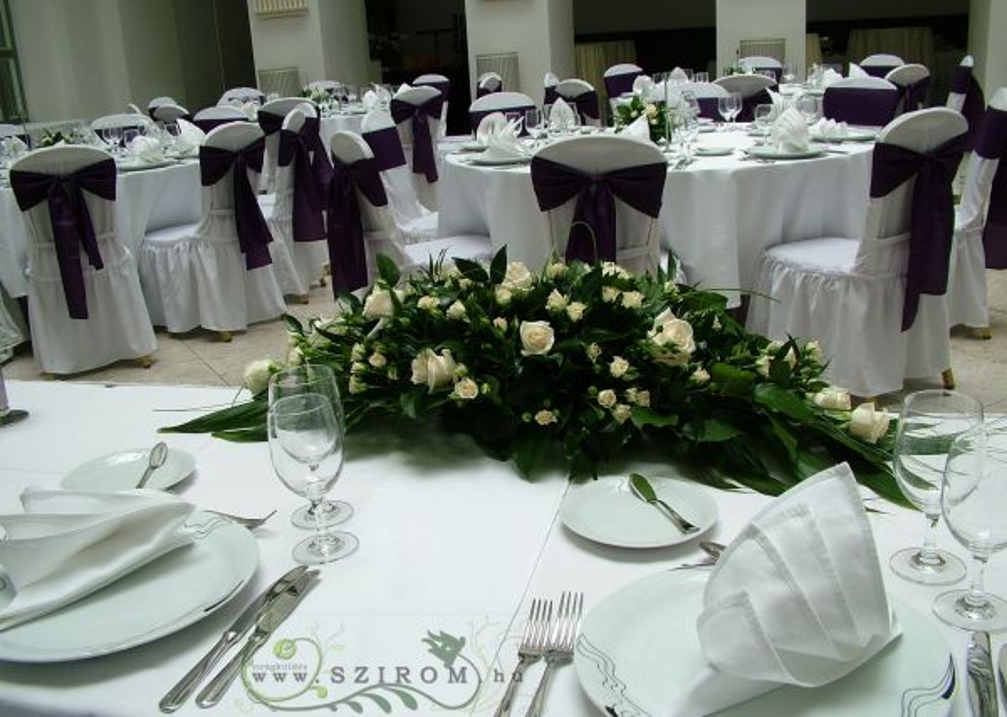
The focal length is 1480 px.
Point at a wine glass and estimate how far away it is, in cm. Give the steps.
Location: (928, 472)
Edge pixels: (922, 583), (935, 390)
Span in the image = √((935 - 922)² + (583 - 390)²) = 193 px
Actual span ≈ 21.1 cm
Depth = focal length · actual span / span in the image = 1480 · 21.1 / 193 = 161.8 cm
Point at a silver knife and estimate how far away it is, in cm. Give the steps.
Location: (255, 640)
Edge pixels: (200, 706), (313, 571)
Span in the image = √((313 - 200)² + (706 - 571)²) = 176 px
Actual span ≈ 18.6 cm
Depth = focal length · actual span / span in the image = 1480 · 18.6 / 176 = 156.4 cm
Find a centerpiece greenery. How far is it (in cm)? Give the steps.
Location: (578, 371)
Edge pixels: (291, 331), (885, 417)
Span in the image = √((885 - 291)² + (417 - 331)²) = 600 px
Actual span ≈ 78.4 cm
Depth = focal length · actual span / span in the image = 1480 · 78.4 / 600 = 193.4 cm
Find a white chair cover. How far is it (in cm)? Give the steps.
Location: (860, 286)
Edge pixels: (829, 380), (923, 111)
Span in the image = √((923 - 829)² + (380 - 111)²) = 285 px
Actual span ≈ 76.0 cm
Depth = focal length · actual span / span in the image = 1480 · 76.0 / 285 = 394.7 cm
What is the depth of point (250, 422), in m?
2.092
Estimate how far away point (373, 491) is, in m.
1.876
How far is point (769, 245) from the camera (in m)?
4.294
